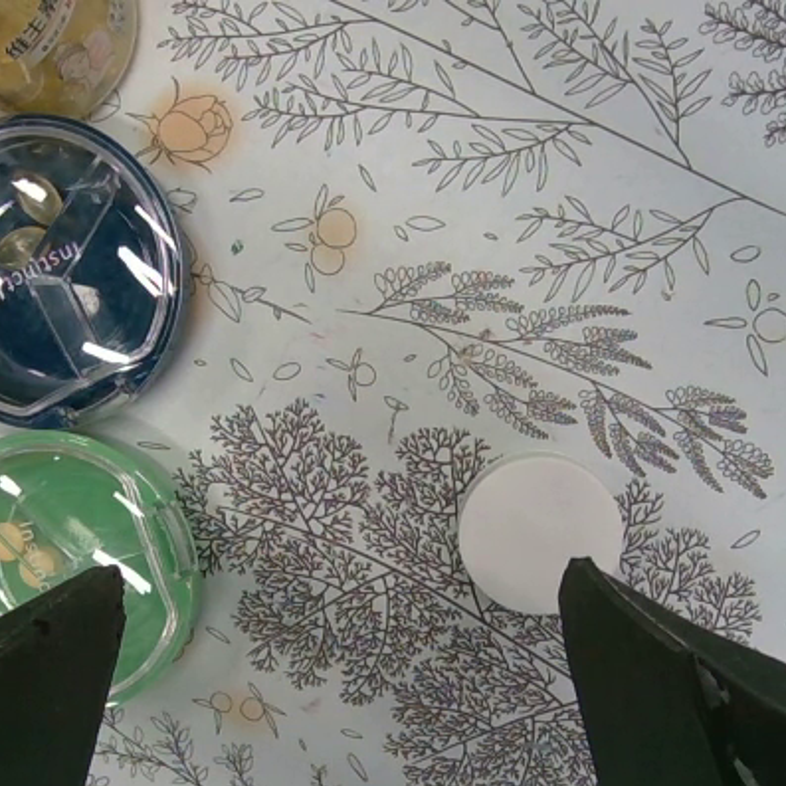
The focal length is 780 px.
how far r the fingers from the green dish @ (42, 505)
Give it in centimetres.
9.8

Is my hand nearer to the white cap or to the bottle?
white cap

